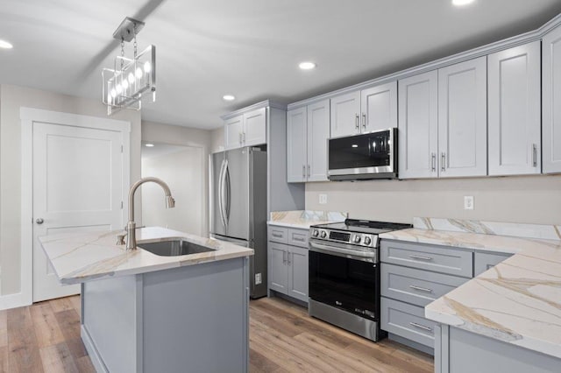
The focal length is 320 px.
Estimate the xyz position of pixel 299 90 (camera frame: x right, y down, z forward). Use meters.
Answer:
(0.21, -1.07, 3.57)

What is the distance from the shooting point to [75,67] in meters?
2.94

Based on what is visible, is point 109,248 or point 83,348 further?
point 83,348

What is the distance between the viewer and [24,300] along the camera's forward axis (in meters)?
3.49

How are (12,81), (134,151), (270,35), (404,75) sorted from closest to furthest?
(270,35) < (404,75) < (12,81) < (134,151)

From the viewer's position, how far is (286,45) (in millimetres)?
2494

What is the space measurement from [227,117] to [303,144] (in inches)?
51.0

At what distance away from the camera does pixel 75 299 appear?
3.70m

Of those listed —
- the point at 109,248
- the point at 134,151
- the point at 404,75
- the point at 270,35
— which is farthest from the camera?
the point at 134,151

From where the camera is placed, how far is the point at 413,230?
2.81 meters

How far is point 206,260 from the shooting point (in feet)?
5.49

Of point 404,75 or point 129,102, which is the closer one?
point 129,102

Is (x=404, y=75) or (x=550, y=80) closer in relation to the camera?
(x=550, y=80)

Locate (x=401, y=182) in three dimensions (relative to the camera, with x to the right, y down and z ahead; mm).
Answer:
(1200, -39, 3156)

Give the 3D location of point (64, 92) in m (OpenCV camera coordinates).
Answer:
(-2.51, -1.09, 3.71)

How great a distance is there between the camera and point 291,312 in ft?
10.8

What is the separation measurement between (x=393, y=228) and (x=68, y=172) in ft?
12.2

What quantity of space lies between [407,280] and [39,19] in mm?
3167

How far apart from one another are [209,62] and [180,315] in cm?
210

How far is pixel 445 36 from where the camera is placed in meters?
2.31

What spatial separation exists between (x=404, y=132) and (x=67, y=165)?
3757mm

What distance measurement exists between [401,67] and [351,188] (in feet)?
4.45

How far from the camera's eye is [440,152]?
103 inches
